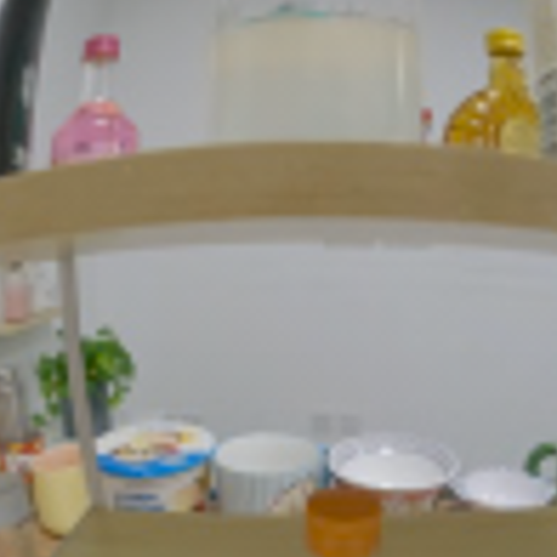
The distance between the lens and the orange cap at (x=343, y=525) is 4 inches.
Measured from the camera, the surface at (x=355, y=520) is 4 inches away.
The surface at (x=88, y=59) appears at a camera distance of 8 inches.
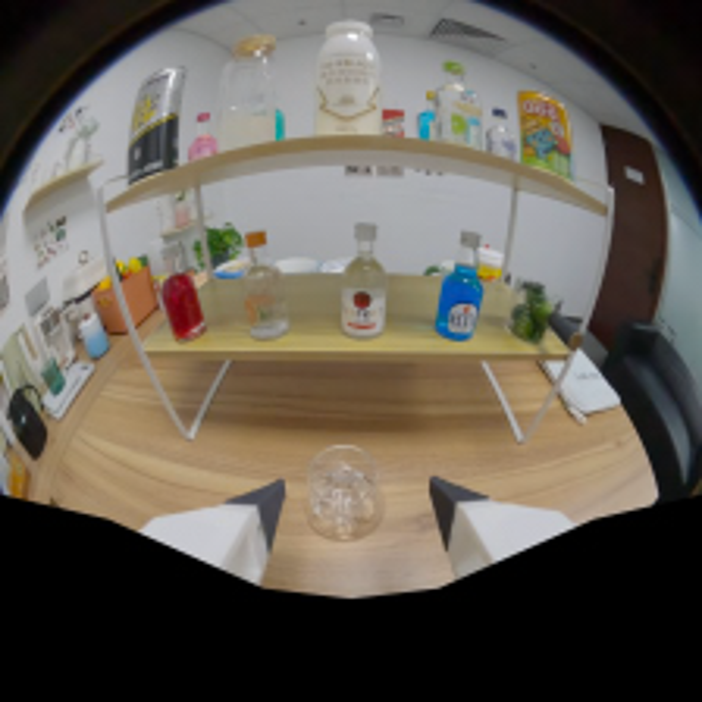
The distance between the lens and the red bottle at (x=183, y=302) is 9 inches.
Measured from the camera, the blue bottle at (x=459, y=299) is 9 inches away.
The white-labelled bottle at (x=365, y=286) appears at a camera distance of 8 inches.
